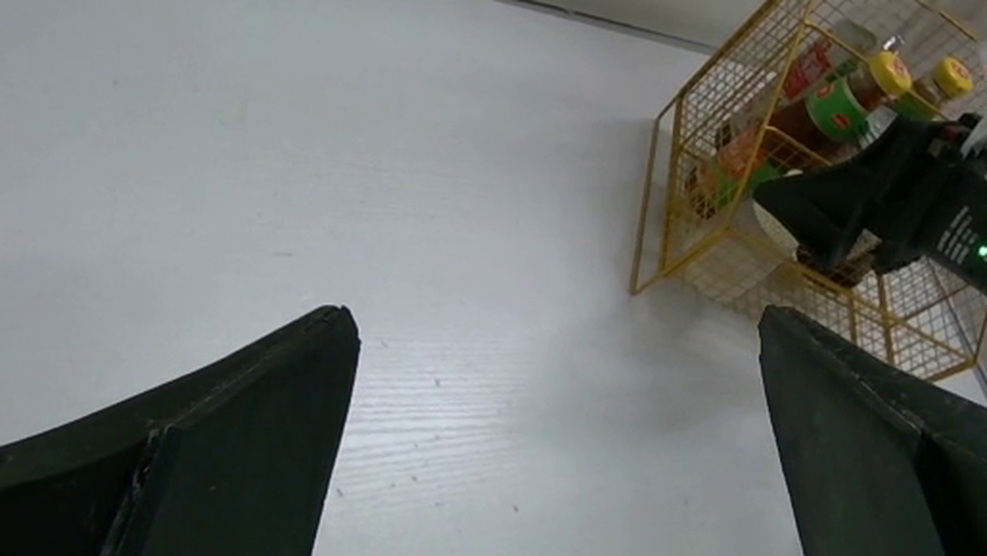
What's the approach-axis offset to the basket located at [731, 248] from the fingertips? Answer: ~0.256 m
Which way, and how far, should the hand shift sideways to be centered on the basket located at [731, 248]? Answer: right by 0.112 m
